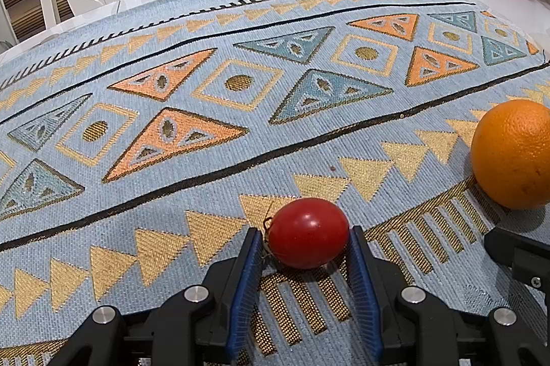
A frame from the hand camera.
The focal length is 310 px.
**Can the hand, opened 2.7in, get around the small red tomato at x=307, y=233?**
yes

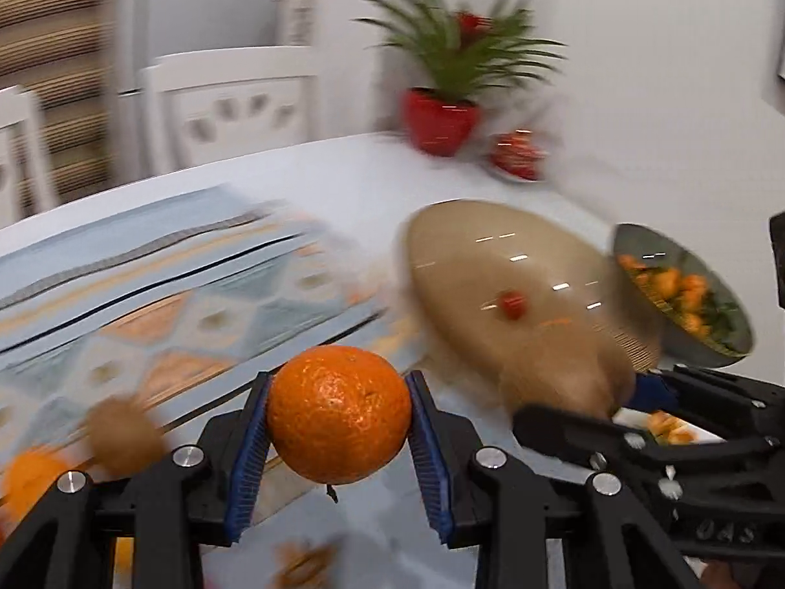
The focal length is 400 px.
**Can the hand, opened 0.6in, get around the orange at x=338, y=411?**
no

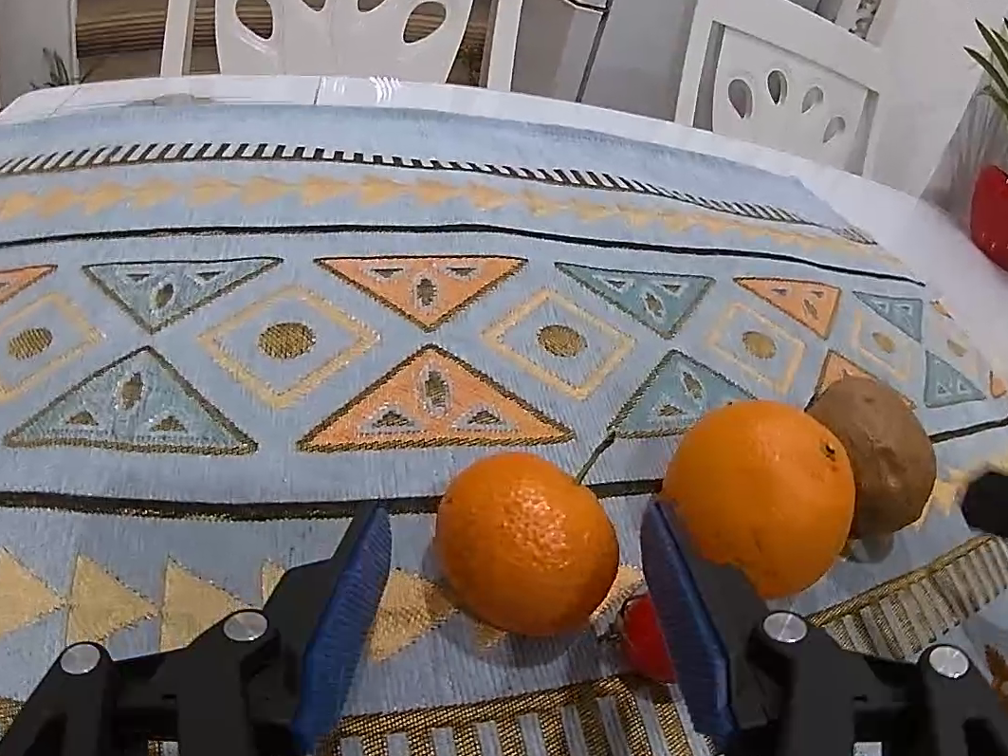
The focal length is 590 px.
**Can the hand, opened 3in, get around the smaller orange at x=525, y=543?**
yes

